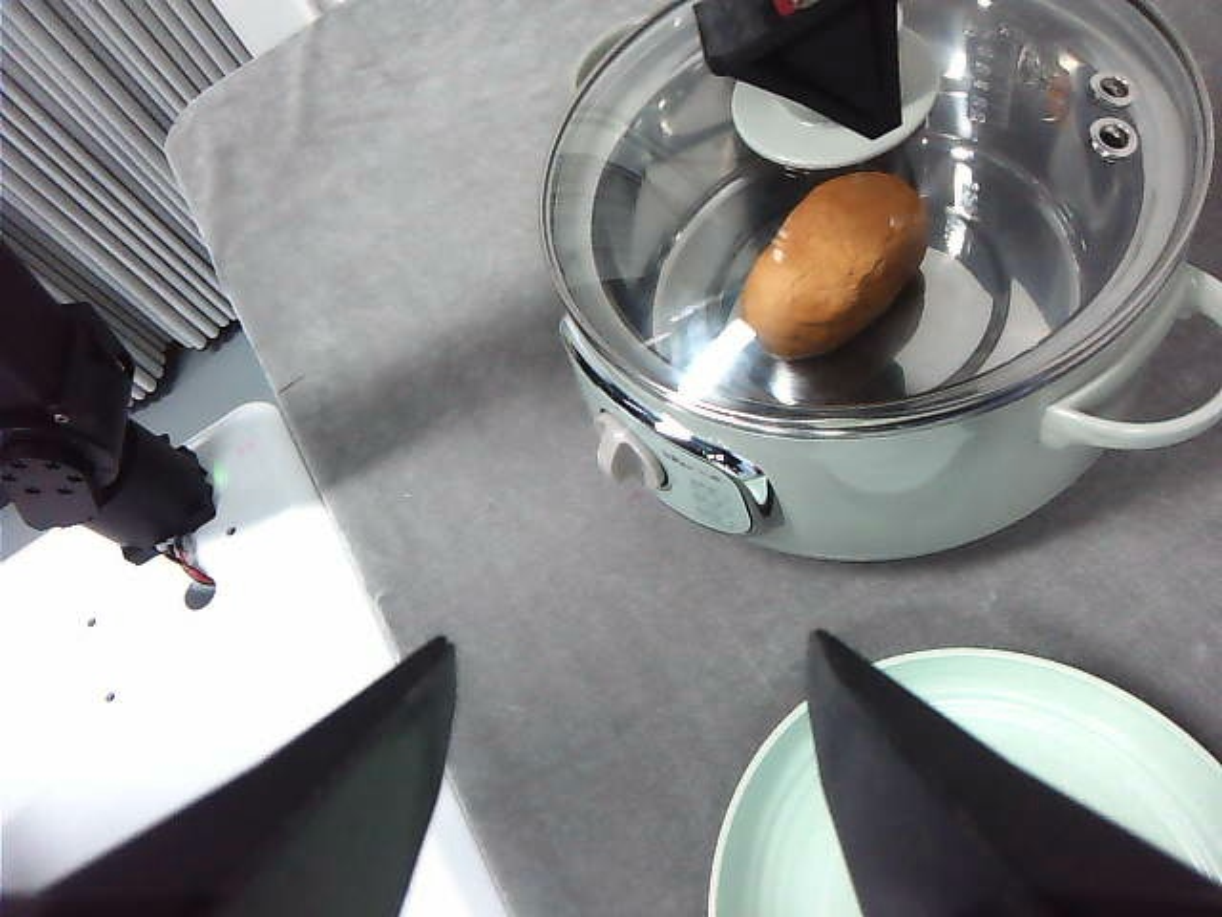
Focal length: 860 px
Prompt: open gripper how much for the orange-brown potato (cm)?
Response: My estimate is 5.9 cm.

Prompt: How long is it, the orange-brown potato (cm)?
Response: 8.8 cm.

Prompt: What depth would a depth sensor at the camera report for the orange-brown potato (cm)?
Response: 35.1 cm from the camera.

